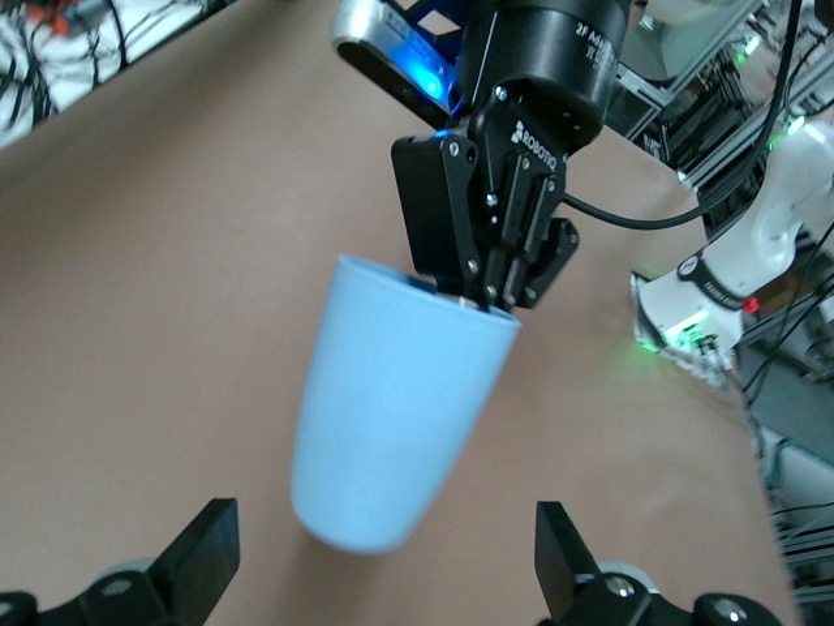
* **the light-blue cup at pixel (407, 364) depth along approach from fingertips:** 9 cm
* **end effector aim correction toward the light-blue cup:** 0 cm right, 3 cm up
